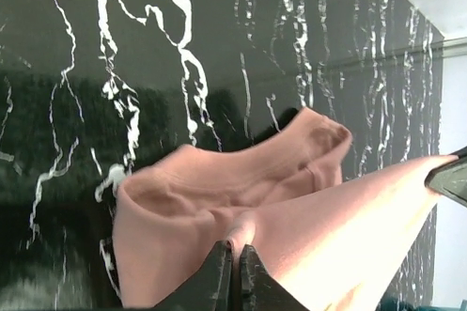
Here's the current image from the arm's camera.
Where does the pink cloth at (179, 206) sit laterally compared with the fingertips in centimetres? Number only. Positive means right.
-2.8
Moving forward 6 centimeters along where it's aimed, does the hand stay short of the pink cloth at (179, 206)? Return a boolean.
false
